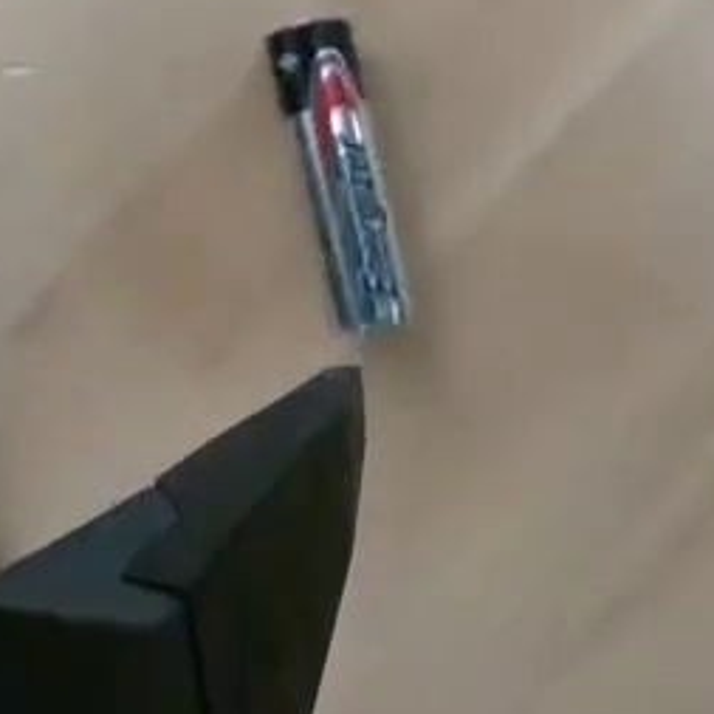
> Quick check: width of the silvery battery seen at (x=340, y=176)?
1.2 centimetres
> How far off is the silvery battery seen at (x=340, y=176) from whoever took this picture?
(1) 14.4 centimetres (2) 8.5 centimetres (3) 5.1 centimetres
1
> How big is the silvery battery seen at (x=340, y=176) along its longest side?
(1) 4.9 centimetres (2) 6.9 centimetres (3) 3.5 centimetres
1
